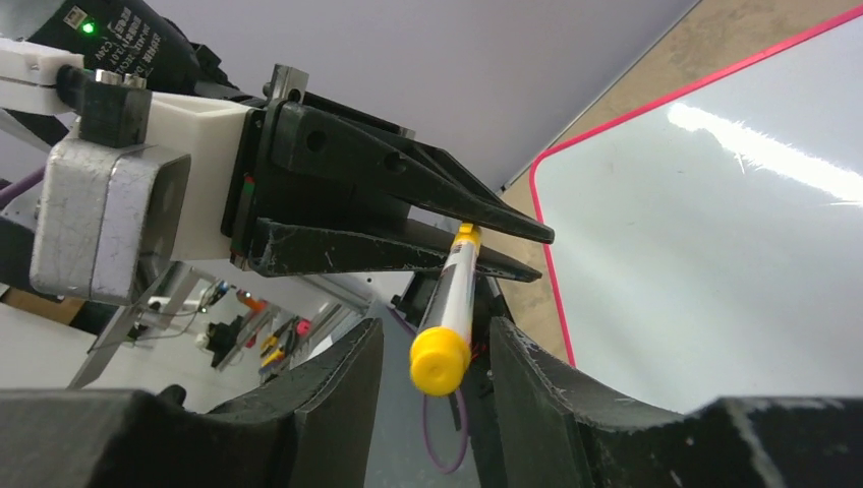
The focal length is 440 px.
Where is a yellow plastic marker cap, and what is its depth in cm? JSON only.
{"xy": [439, 348], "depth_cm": 9.9}
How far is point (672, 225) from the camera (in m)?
0.331
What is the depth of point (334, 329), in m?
1.005
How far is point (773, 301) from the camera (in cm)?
28.8
